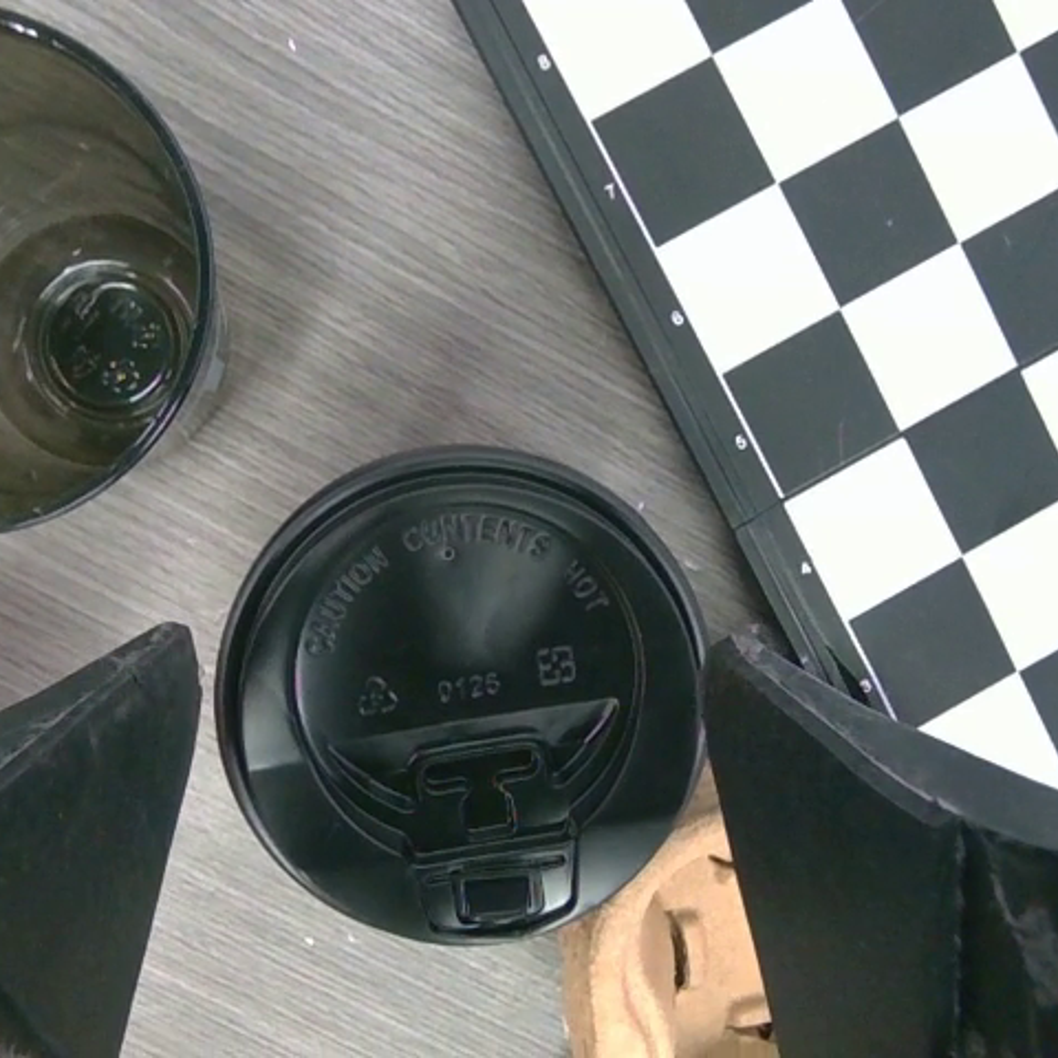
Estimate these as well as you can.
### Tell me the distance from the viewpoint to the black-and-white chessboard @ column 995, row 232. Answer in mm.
Approx. 245 millimetres

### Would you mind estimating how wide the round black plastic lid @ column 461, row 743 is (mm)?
Approx. 72 millimetres

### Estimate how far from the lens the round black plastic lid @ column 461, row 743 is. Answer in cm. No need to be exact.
Approx. 14 centimetres

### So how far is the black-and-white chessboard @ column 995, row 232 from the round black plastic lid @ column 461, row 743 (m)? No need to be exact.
Approx. 0.20 metres

